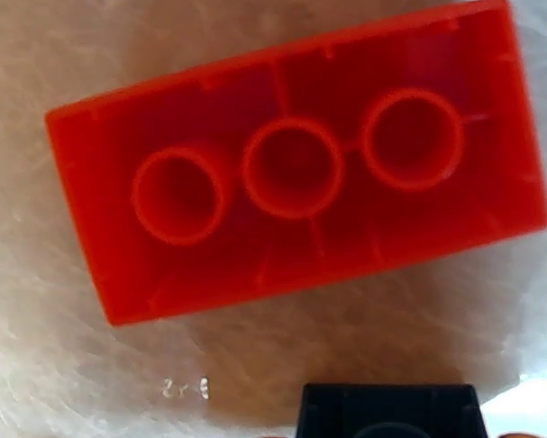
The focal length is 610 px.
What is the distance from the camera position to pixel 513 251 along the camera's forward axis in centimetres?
10.0

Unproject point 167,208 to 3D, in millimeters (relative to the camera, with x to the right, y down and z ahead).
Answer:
(-15, -1, 83)

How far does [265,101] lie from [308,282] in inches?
0.98

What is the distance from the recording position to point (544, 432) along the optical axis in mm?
110

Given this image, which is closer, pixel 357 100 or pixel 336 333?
pixel 357 100

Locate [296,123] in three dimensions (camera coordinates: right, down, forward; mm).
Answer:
(3, -12, 77)

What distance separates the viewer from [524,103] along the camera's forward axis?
2.82 inches

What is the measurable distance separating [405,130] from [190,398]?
0.225 feet

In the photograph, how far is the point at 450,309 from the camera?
0.104 meters

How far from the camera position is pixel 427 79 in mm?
78

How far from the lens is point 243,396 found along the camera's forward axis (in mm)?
113

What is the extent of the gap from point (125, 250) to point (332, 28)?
4.8 cm

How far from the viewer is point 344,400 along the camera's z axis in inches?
4.16

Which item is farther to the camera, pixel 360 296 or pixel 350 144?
pixel 360 296

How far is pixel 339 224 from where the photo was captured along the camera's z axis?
0.269 feet

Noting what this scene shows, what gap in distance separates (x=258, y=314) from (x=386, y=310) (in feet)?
0.075

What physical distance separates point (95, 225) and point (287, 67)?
0.035 metres

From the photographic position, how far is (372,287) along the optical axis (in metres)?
0.105

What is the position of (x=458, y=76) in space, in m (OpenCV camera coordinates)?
(0.025, -0.019, 0.077)

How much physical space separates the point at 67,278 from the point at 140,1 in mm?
53

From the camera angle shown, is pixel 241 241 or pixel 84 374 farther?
pixel 84 374
